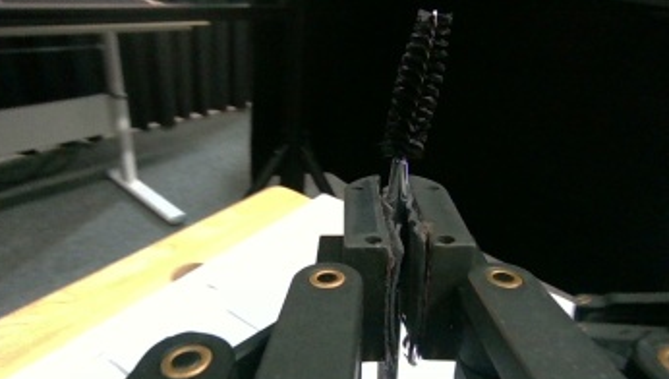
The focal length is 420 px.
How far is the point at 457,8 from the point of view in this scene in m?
1.101

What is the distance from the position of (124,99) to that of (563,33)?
1.470m

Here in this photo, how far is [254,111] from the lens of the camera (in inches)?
60.77

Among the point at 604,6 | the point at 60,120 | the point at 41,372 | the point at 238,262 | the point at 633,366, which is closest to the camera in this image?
the point at 633,366

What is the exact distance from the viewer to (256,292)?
1.540 ft

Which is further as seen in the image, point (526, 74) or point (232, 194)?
point (232, 194)

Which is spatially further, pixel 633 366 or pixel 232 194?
pixel 232 194

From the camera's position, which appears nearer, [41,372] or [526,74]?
[41,372]

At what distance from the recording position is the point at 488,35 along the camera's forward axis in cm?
106.7

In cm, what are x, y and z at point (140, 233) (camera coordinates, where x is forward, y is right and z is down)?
(155.2, -70.5, 16.0)

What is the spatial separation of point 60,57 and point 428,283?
2.067m

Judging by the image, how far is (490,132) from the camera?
1134 millimetres

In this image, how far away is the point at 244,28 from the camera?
2.454 meters

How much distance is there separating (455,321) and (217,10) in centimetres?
128.3

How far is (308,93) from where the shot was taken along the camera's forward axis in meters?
1.529

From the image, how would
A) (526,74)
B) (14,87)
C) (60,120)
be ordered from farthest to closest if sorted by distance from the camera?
(14,87) → (60,120) → (526,74)

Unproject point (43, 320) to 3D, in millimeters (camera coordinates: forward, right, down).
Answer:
(432, -294, 133)

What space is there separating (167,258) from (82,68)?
165.1 centimetres

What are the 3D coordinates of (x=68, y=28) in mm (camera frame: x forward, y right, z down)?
(979, -600, -365)

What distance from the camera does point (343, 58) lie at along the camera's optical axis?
55.05 inches

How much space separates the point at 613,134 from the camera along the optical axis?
938mm

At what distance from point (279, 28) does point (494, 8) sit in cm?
68.5

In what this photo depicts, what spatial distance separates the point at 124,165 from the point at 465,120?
1.331m
